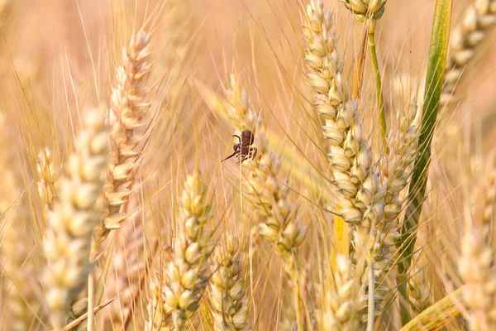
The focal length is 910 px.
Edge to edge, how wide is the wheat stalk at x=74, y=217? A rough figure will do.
Best guess: 15 mm.
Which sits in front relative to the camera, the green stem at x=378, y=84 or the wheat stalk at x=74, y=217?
The wheat stalk is closer to the camera.
